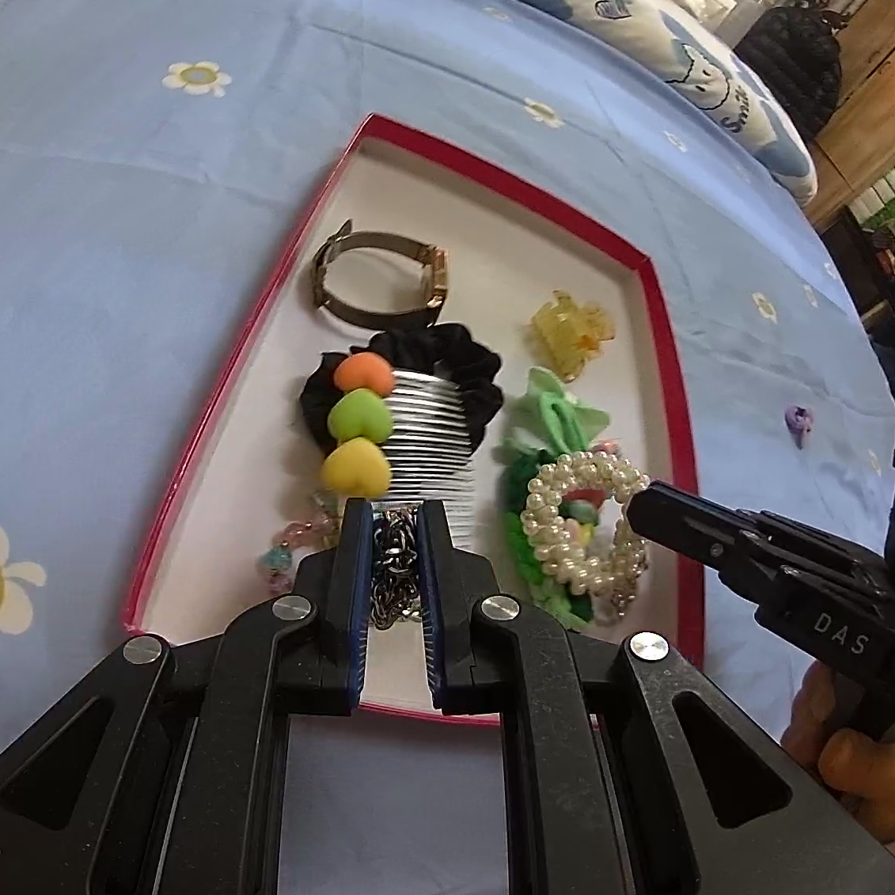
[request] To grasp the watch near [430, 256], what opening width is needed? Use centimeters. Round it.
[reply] 6 cm
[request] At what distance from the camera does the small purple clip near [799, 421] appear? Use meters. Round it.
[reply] 0.34 m
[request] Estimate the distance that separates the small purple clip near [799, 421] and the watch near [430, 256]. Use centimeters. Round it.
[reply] 40 cm
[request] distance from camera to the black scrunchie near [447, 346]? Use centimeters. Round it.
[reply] 20 cm
